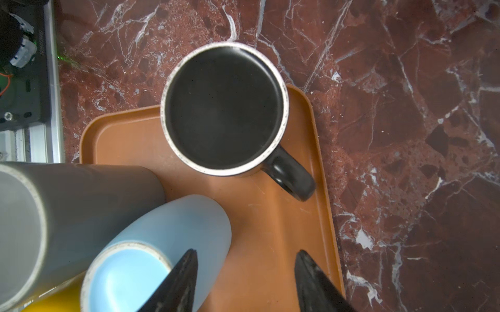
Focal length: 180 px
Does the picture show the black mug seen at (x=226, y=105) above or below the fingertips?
Above.

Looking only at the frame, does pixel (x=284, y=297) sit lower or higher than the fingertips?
Lower.

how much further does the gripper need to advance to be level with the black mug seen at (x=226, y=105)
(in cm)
About 5.1 centimeters.

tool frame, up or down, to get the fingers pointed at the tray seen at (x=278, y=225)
Down.

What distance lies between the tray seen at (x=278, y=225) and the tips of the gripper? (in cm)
About 10.8 centimeters.

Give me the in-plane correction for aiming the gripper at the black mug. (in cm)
0.9 centimeters to the left, then 6.5 centimeters up.

